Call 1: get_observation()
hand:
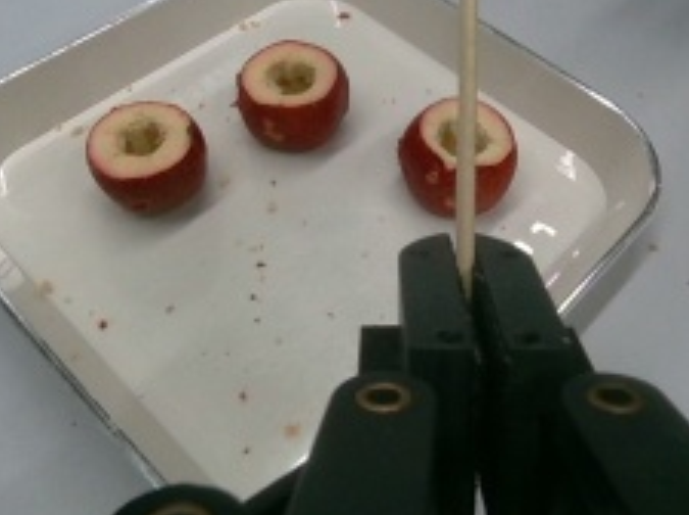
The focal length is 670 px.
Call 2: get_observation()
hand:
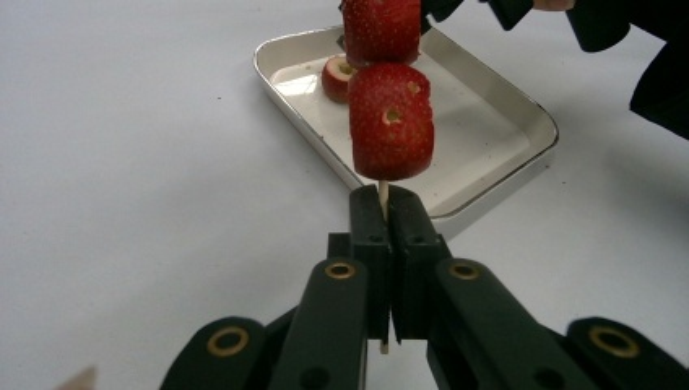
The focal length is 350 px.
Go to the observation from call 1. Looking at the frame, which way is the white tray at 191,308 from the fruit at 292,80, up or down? down
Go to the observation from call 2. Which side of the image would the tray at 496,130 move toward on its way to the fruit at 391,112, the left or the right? left
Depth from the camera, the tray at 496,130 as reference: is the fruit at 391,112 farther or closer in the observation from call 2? closer
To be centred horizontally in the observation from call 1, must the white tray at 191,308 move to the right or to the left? right
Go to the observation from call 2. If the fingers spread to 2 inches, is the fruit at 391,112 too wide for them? no
